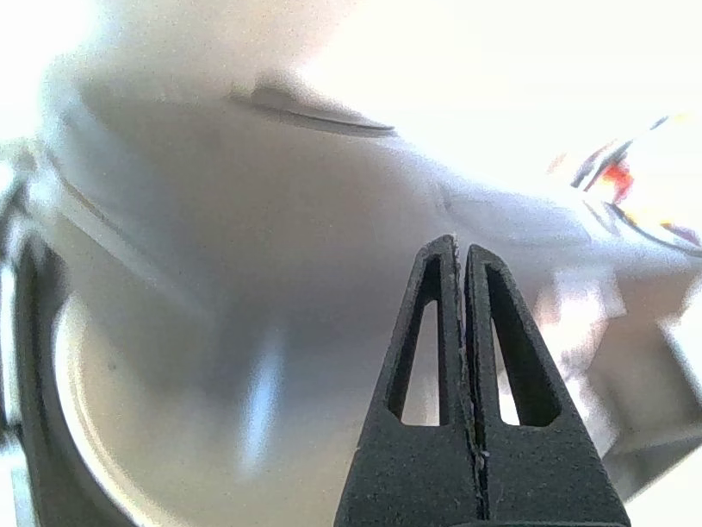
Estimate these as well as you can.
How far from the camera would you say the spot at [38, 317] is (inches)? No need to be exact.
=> 12in.
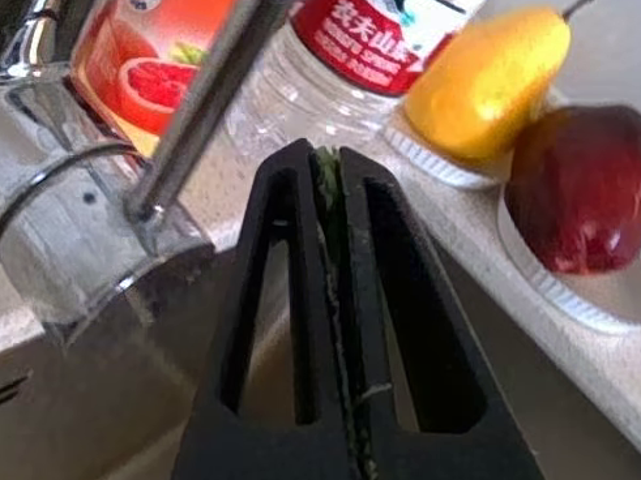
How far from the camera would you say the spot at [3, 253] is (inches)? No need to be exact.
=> 8in.
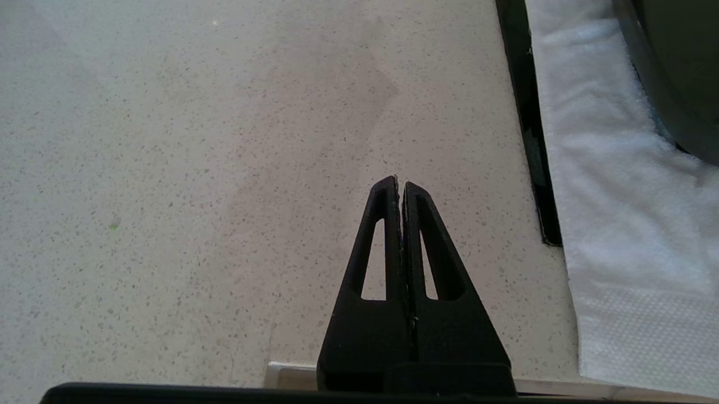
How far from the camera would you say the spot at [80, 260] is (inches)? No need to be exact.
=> 11in.
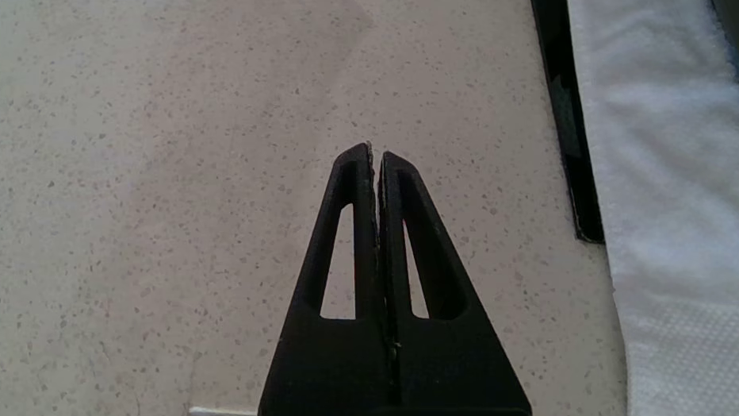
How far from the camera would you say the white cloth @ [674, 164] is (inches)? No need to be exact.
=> 12in.
